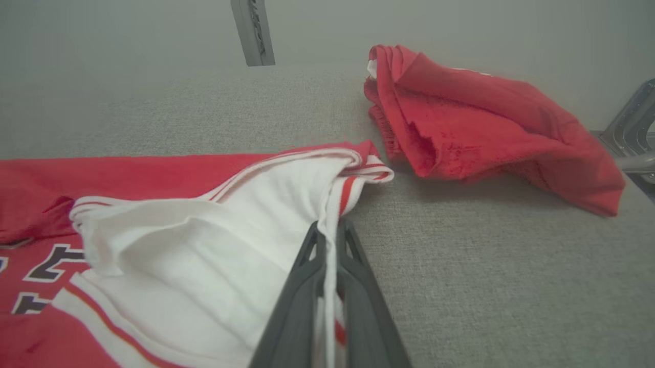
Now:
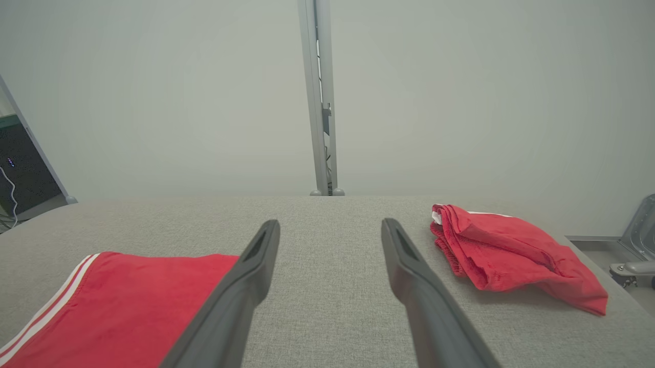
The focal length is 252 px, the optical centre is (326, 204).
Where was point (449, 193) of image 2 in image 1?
hidden
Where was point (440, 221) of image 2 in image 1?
[376, 71]
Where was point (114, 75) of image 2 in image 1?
out of view
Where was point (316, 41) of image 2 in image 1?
out of view
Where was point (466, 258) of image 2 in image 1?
[408, 126]
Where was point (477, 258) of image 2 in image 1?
[424, 123]
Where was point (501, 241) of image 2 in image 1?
[472, 89]
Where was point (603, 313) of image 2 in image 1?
[613, 212]
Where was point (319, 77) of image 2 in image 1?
out of view
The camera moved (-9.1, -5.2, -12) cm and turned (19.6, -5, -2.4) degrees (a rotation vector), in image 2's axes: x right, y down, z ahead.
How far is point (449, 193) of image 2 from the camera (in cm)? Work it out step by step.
Match in image 1: hidden, so can't triangulate
Depth by eye ~ 78.9 cm
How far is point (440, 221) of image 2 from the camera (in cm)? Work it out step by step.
Match in image 1: (376, 71)
Lens distortion: small
Corrected for the turn = (376, 71) rotated by (-19.6, 5, 2.4) degrees = (396, 168)
Disparity in y = 168 - 221 = -53 px
Pixels from centre = 168 - 204 = -36 px
Depth = (focal length * move down - pixels from centre * move ahead) / disparity = (252 * (-5.2) - (-36) * (-12)) / (-53) = (-1310.4 - 432) / (-53) = -1742.4 / (-53) = 32.9 cm
